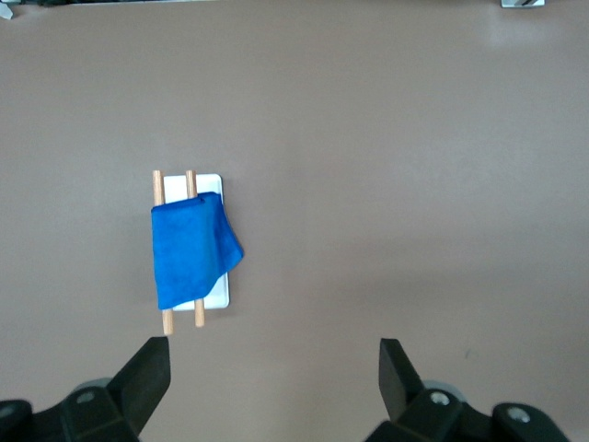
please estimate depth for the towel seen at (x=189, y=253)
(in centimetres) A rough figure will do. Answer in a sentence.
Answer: The range from the camera to the towel seen at (x=189, y=253) is 53 centimetres.
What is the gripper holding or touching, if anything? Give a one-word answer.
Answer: Nothing
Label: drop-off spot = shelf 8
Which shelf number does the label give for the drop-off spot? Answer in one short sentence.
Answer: The drop-off spot is shelf 8.
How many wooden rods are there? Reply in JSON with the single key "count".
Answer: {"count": 2}
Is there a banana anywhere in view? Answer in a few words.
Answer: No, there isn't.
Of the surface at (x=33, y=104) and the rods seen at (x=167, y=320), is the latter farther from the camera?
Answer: no
